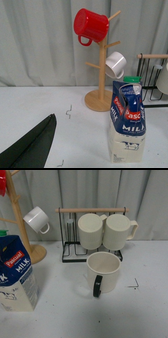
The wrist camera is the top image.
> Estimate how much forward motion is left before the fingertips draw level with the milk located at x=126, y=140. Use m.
0.107 meters
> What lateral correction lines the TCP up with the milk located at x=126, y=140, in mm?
right 48 millimeters
